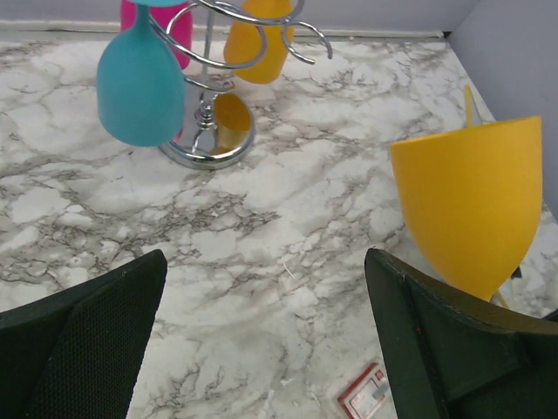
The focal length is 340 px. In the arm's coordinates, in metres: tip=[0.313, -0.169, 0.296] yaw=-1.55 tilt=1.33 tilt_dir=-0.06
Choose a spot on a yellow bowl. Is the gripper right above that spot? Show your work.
Yellow bowl: pixel (469, 182)
Going straight down, the gripper lands at: (199, 330)
Gap right in the picture ≈ 0.107 m
Gap up in the picture ≈ 0.045 m
Picture right, in the arm's axes = (cos(yaw), sin(yaw)) = (cos(-1.55), sin(-1.55)) = (0.021, -1.000)
Picture up, in the arm's axes = (-sin(yaw), cos(yaw)) = (1.000, 0.021)
Move = gap right · picture right + gap up · picture up = 0.107 · (0.021, -1.000) + 0.045 · (1.000, 0.021) = (0.047, -0.106) m
New position = tip + move = (0.313, -0.169) + (0.047, -0.106) = (0.360, -0.275) m
Distance to move = √(0.047² + (-0.106)²) = 0.116 m
Lined up (within 0.02 m)? 0.116 ≥ 0.02, so no
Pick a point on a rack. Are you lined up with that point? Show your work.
Rack: pixel (194, 148)
Going straight down, the gripper lands at: (199, 330)
Gap right in the picture ≈ -0.030 m
Gap up in the picture ≈ 0.229 m
Picture right, in the arm's axes = (cos(yaw), sin(yaw)) = (cos(-1.55), sin(-1.55)) = (0.021, -1.000)
Picture up, in the arm's axes = (-sin(yaw), cos(yaw)) = (1.000, 0.021)
Move = gap right · picture right + gap up · picture up = -0.030 · (0.021, -1.000) + 0.229 · (1.000, 0.021) = (0.228, 0.035) m
New position = tip + move = (0.313, -0.169) + (0.228, 0.035) = (0.541, -0.134) m
Distance to move = √(0.228² + 0.035²) = 0.231 m
Lined up (within 0.02 m)? 0.231 ≥ 0.02, so no
